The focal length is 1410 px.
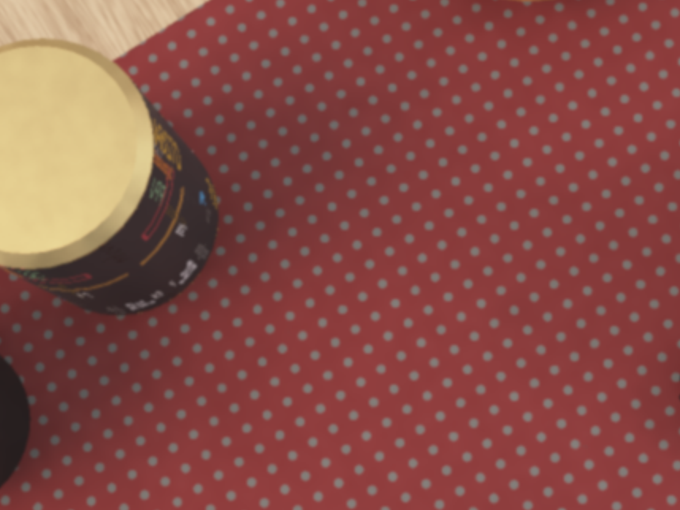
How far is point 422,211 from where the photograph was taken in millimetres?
539

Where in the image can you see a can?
(67, 178)

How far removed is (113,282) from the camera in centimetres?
48.2

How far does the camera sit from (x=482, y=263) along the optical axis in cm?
53.2

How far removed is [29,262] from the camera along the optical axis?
0.440 meters

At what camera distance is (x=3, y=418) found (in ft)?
1.684

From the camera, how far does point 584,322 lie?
524 mm

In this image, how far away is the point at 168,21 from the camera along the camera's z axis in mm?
1465
